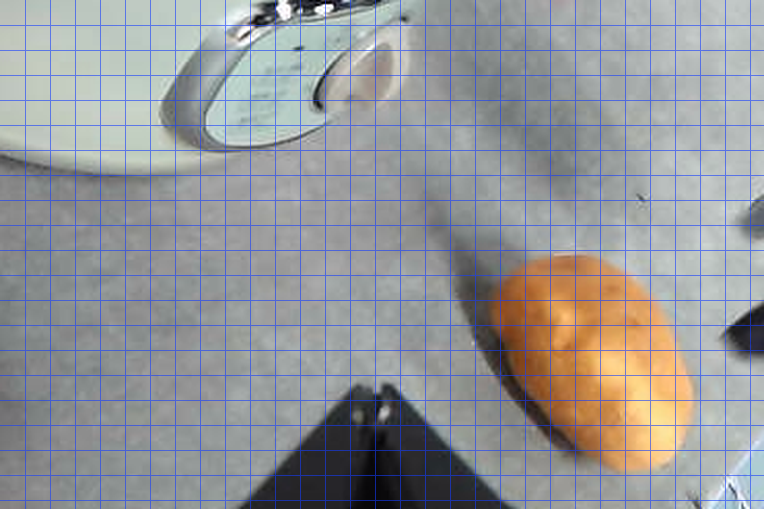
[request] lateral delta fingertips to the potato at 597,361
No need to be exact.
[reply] right 0.09 m
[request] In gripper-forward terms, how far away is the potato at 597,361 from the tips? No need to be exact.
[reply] 0.21 m
